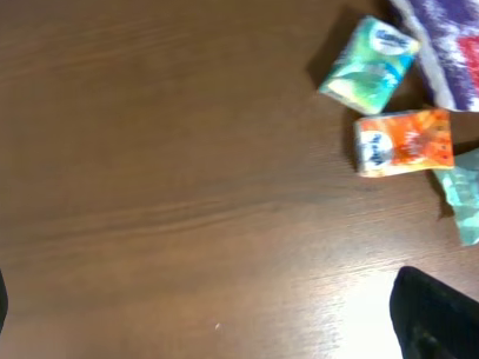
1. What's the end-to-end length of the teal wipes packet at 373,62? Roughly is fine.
77mm
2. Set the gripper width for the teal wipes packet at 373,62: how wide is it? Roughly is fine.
54mm
